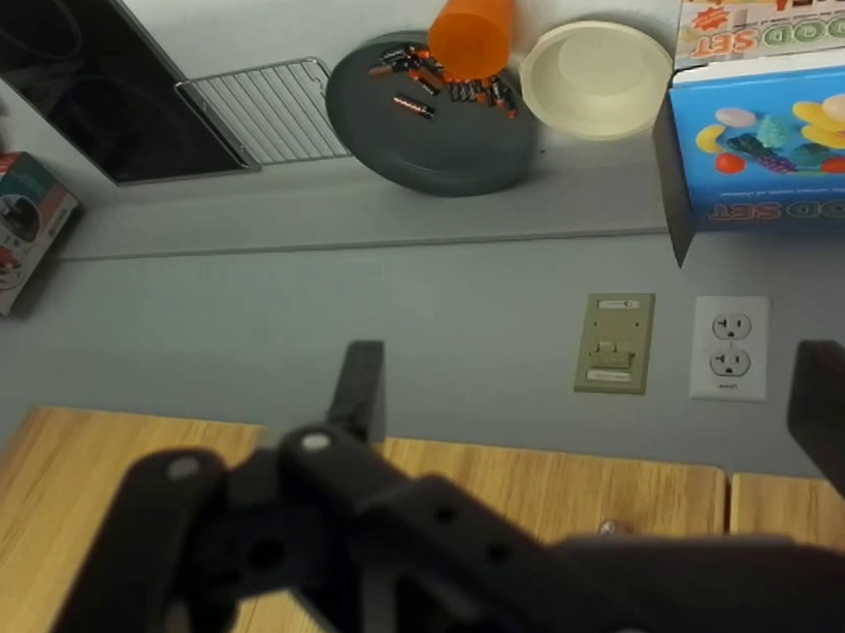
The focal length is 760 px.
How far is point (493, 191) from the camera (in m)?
0.961
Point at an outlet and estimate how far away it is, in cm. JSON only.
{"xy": [730, 350], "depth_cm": 71.9}
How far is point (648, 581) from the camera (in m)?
0.089
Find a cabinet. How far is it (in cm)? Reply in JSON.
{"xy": [51, 509], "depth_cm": 46.8}
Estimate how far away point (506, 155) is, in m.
0.909
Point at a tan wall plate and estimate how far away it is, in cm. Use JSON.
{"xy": [614, 343], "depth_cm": 77.3}
